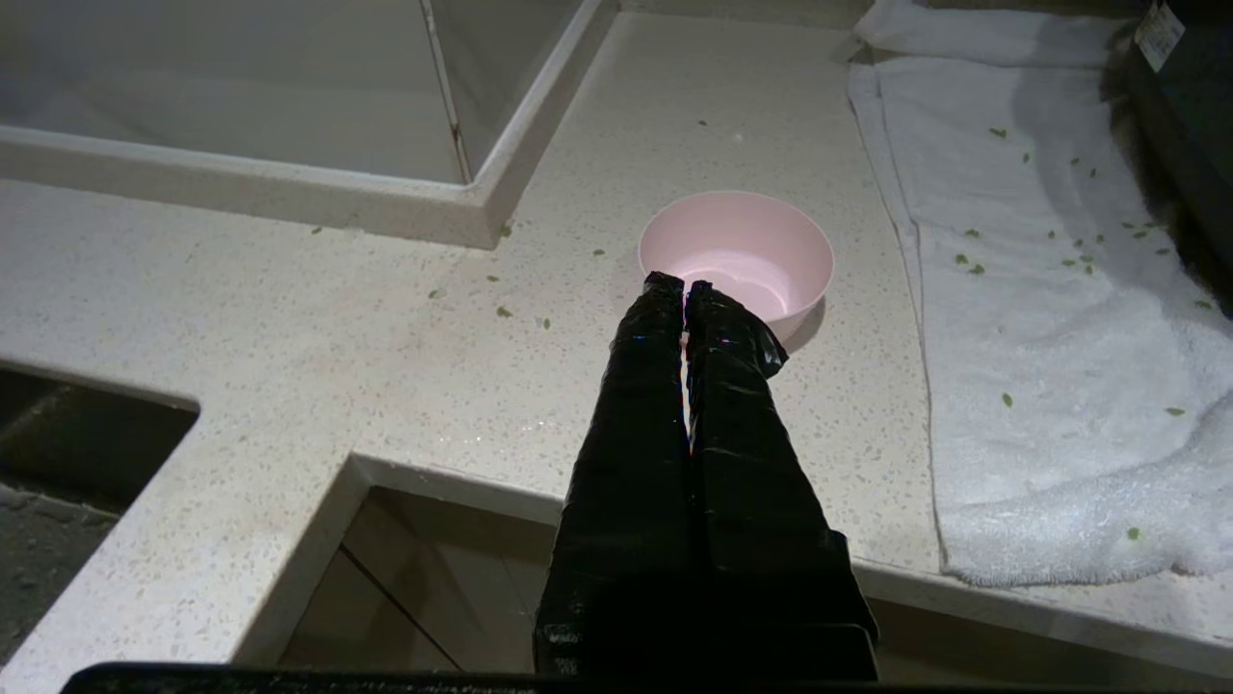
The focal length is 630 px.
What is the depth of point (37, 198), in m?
0.481
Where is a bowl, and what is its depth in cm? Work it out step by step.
Pixel: (736, 255)
Opposite edges: (661, 209), (825, 290)
Apparent size = √((825 − 661)² + (290 − 209)²) = 183 px
Actual size ≈ 12.6 cm
Depth = focal length × actual size ÷ apparent size = 630 × 12.6 ÷ 183 = 43.4 cm
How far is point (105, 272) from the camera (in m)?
0.436
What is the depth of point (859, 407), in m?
0.356
